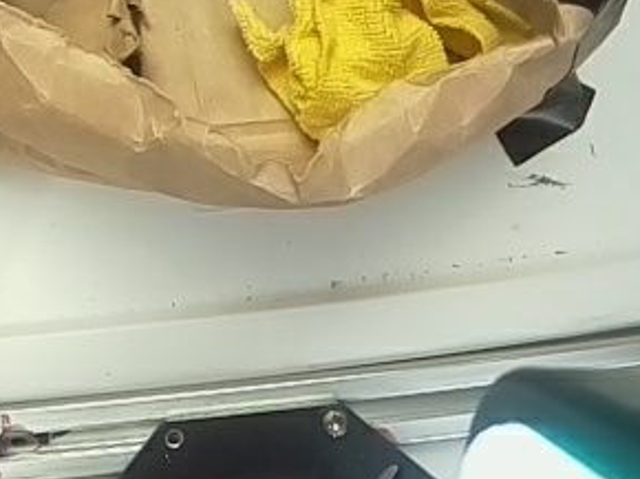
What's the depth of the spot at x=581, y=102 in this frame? Around 304 millimetres
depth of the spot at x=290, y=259 Around 290 millimetres
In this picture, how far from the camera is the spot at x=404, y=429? Around 295 millimetres
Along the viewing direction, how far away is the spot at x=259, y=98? Around 282 millimetres
